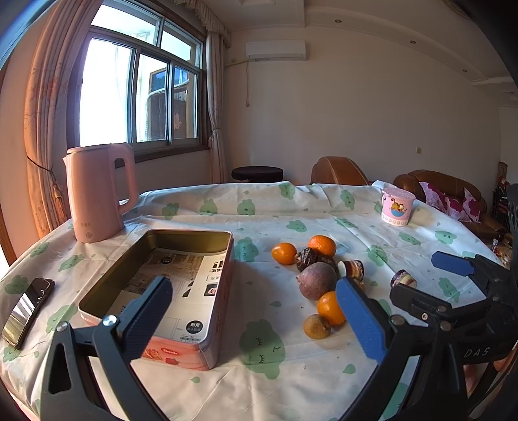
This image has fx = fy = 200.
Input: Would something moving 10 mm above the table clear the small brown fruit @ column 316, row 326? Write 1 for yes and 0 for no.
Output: 0
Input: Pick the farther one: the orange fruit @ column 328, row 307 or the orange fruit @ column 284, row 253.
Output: orange fruit @ column 284, row 253
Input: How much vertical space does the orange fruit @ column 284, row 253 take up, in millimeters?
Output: 26
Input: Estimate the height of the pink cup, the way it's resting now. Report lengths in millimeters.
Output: 79
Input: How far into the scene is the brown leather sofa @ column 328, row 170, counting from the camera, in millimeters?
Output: 1512
